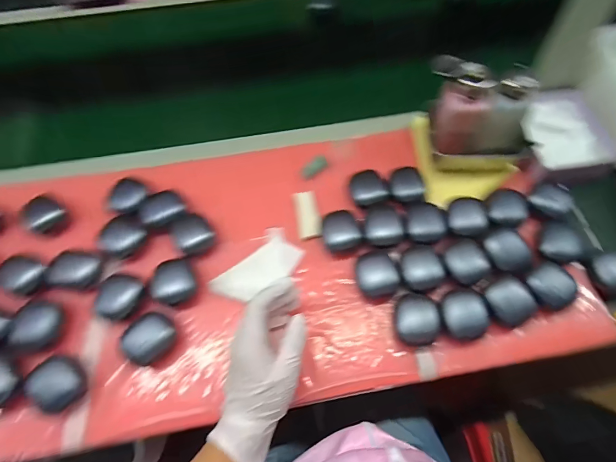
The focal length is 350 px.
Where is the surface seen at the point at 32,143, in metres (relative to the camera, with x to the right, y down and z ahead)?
(-1.137, -0.363, 1.583)

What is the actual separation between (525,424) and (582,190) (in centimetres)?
35.5

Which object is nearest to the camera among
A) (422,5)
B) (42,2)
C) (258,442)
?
(258,442)

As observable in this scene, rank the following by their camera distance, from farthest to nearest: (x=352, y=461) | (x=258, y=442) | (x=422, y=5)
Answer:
(x=422, y=5) → (x=258, y=442) → (x=352, y=461)

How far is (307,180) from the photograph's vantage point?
19.56 inches

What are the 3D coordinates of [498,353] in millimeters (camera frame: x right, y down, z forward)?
(208, 134, 360)

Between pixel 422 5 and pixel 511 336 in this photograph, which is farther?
pixel 422 5

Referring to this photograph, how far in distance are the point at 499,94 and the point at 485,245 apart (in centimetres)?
17.7

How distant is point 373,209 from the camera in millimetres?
442

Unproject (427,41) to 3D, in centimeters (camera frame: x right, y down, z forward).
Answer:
(26.0, -40.7, 72.7)

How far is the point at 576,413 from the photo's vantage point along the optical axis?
1.516 feet

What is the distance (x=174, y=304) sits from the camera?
0.426 m

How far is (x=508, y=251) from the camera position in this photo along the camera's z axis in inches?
15.20

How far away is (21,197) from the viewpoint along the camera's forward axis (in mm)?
526

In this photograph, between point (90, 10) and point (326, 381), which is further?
point (90, 10)

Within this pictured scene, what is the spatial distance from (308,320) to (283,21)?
0.797m

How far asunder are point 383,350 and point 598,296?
264 mm

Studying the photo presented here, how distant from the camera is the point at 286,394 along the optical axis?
328mm

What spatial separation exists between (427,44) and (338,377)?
2.295 feet

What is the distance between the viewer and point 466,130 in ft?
1.403

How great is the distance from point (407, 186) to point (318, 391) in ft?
0.890

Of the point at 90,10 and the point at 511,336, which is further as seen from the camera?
the point at 90,10

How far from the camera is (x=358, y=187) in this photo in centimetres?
46.2
